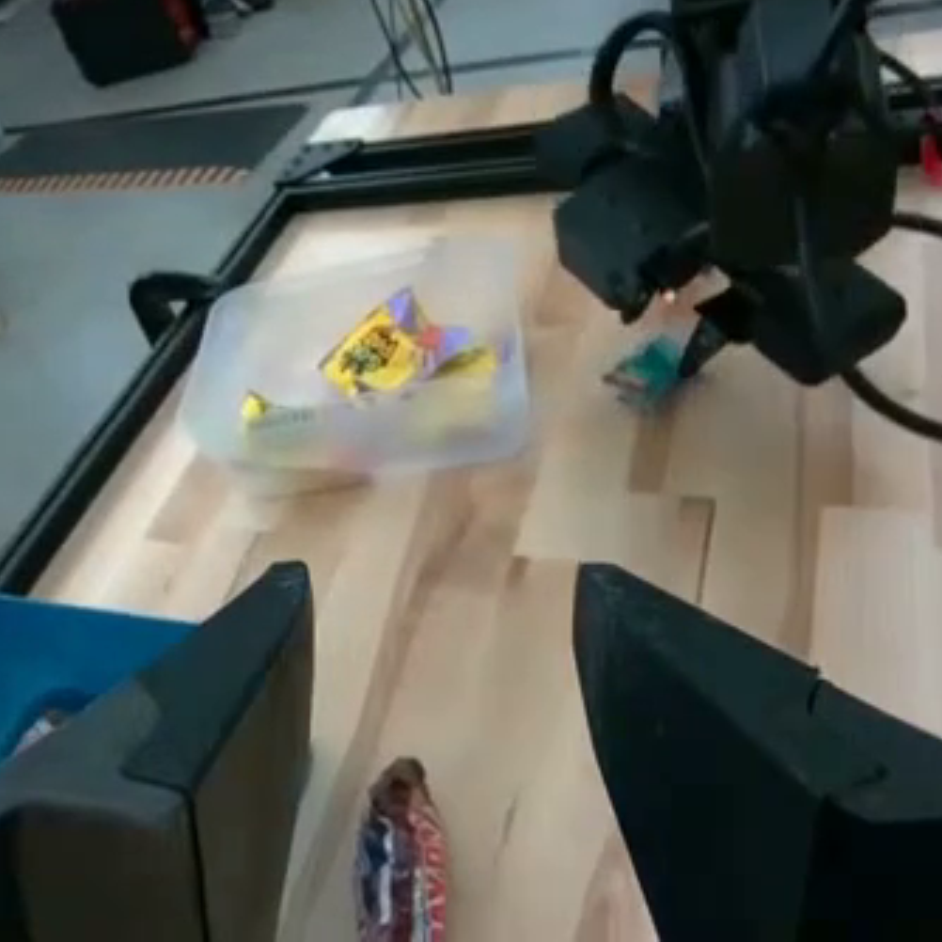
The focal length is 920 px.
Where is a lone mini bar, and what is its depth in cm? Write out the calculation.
Pixel: (401, 853)
Edges: (359, 848), (447, 848)
Apparent span = 447 − 359 = 88 px
Real span ≈ 3.1 cm
Distance = focal length × real span ÷ apparent span = 920 × 3.1 ÷ 88 = 32.4 cm
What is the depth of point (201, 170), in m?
3.14
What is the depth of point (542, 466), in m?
0.47
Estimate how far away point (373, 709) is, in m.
0.40
